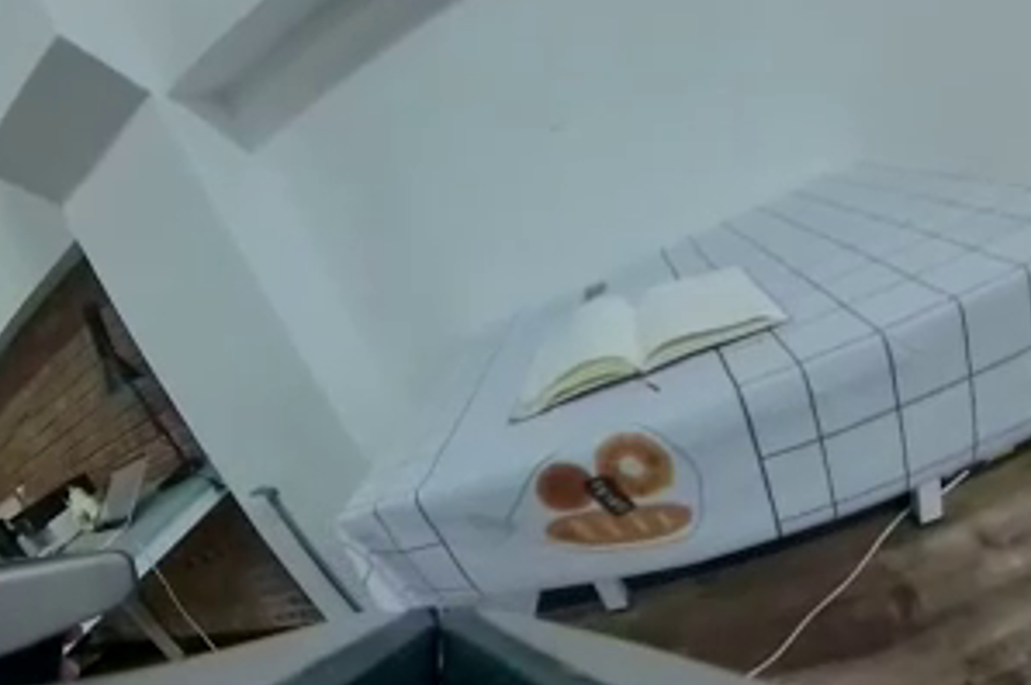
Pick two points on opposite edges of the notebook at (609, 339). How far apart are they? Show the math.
Actual size ≈ 28.1 cm
Edge pixels: (526, 370), (756, 285)
Size in the image = √((756 - 526)² + (370 - 285)²) = 245 px
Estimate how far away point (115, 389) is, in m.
1.22
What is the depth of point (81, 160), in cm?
92.0
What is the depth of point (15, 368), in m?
1.54
